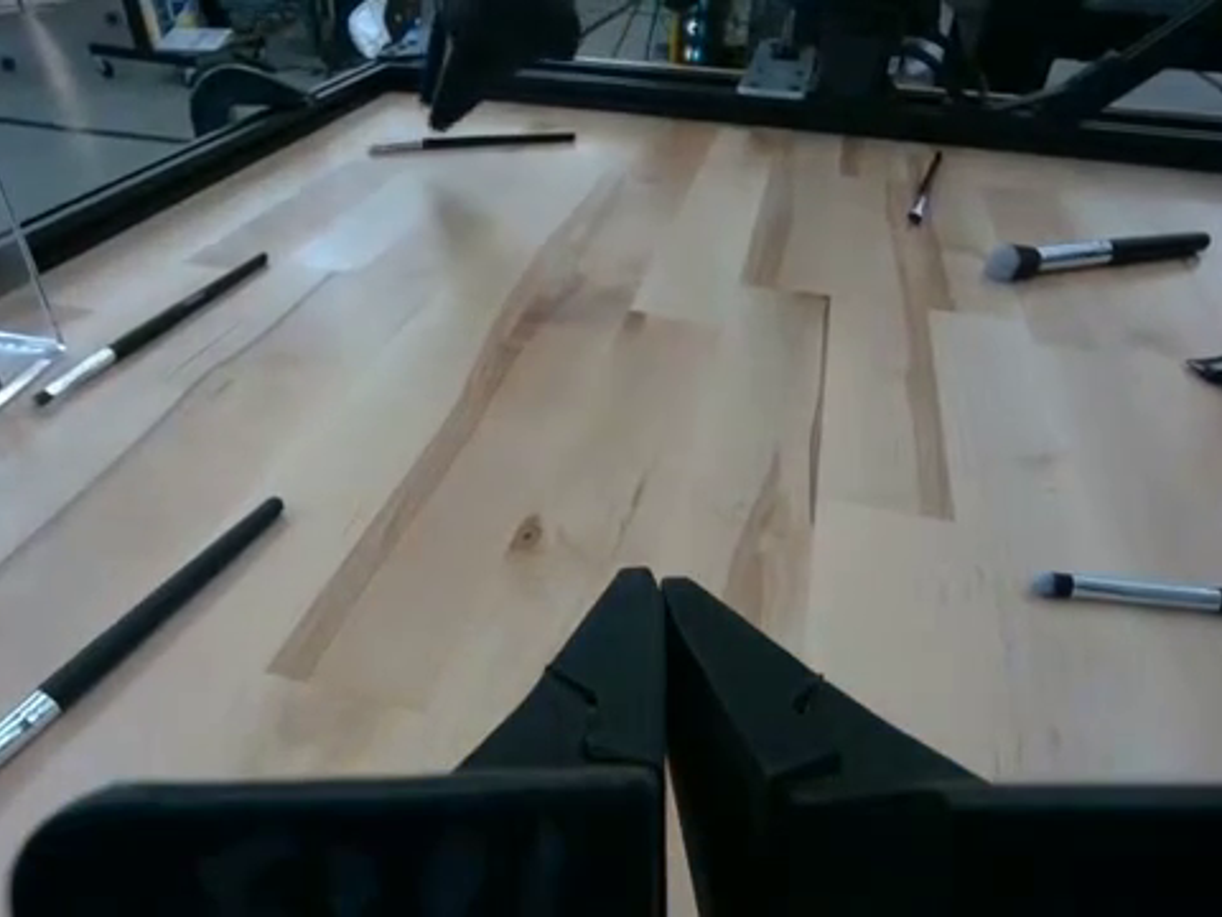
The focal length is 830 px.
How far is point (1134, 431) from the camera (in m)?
0.303
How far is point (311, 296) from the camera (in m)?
0.374
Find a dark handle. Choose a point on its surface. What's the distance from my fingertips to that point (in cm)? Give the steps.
Where the fingertips would meet: pixel (669, 610), depth: about 11.0 cm
Dark handle: pixel (72, 678), depth: about 19.8 cm
Forward = object depth - fingertip depth = 19.8 - 11.0 = 8.8 cm
Right of the fingertips: about -13.6 cm
Down from the fingertips: about 3.2 cm
Distance = sqrt(forward^2 + right^2 + down^2) = sqrt(8.8^2 + (-13.6)^2 + 3.2^2) = 16.5 cm
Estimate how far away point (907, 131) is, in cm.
59.2
